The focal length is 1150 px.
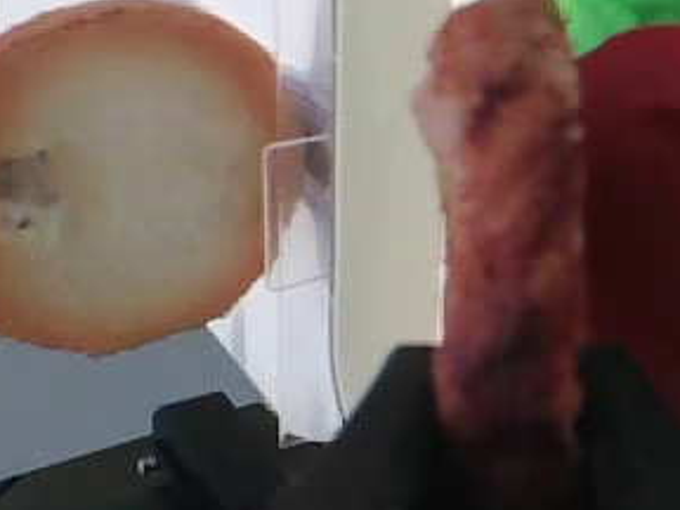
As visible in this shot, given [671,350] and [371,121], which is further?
[371,121]

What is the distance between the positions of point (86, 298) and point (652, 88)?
0.195 m

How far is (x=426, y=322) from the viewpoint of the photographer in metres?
0.286

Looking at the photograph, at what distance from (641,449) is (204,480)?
0.395 m

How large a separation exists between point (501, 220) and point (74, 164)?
0.693 ft

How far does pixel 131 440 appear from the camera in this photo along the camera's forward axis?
1050 millimetres

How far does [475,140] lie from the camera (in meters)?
0.103

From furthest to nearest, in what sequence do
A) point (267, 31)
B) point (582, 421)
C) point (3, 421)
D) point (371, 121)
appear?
1. point (3, 421)
2. point (267, 31)
3. point (371, 121)
4. point (582, 421)

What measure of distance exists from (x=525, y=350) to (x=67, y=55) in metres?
0.210

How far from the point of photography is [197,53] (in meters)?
0.300

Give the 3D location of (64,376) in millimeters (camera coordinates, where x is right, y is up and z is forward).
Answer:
(-223, -99, 1006)

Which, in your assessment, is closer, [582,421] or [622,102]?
[582,421]

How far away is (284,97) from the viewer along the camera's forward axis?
0.303 metres

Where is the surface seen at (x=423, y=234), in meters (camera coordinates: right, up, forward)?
(0.020, 0.005, 0.275)

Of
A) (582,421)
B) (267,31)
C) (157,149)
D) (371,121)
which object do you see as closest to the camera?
(582,421)

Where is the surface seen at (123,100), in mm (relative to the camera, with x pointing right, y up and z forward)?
(-53, 39, 296)

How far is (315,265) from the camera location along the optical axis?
0.296 meters

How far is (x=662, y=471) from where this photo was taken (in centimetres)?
8.9

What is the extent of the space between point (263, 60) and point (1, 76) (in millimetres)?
64

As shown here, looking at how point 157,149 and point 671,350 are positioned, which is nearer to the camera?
point 671,350

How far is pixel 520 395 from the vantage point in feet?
0.331

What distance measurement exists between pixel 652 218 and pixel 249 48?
17.3 cm

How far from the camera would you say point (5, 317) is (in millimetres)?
303
